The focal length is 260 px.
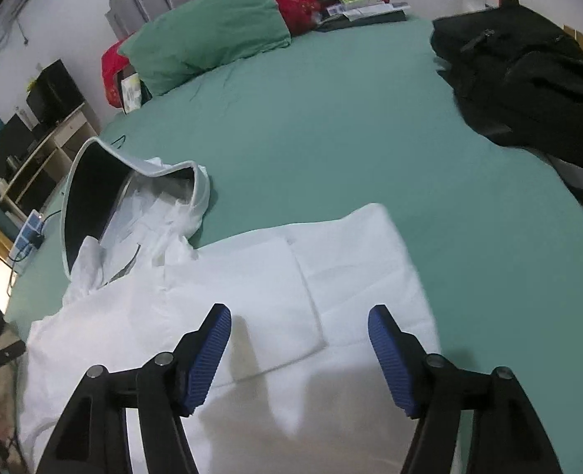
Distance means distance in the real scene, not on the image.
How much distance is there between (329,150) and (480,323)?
0.186 metres

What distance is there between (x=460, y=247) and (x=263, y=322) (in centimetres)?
12.4

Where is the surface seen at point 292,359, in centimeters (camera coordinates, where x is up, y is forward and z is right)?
(-6.1, 11.7, 0.0)

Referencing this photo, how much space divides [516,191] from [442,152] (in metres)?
0.072

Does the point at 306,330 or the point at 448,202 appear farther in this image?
the point at 448,202

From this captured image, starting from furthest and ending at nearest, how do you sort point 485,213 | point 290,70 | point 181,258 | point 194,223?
point 290,70 → point 194,223 → point 181,258 → point 485,213

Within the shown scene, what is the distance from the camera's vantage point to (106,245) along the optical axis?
0.804 ft

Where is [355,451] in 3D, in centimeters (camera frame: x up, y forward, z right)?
(-10.1, 8.6, 2.9)

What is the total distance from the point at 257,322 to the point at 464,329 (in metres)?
0.113

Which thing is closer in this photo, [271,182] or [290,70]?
[271,182]

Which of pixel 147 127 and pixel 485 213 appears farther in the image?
pixel 147 127

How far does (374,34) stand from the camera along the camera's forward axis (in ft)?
1.653

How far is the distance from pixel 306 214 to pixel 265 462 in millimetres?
163

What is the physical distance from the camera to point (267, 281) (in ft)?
0.483

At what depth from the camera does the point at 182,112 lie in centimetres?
48.1

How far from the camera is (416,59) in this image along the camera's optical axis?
0.327m

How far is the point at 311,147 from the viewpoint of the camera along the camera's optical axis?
23.4 cm

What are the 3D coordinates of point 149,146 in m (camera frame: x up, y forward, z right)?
(0.176, 0.421, -0.277)

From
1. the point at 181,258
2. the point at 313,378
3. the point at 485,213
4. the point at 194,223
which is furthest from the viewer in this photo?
the point at 194,223

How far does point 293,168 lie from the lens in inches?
8.76

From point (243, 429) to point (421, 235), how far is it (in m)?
0.154

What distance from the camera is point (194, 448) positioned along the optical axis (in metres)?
0.099

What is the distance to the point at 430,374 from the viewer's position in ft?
0.207
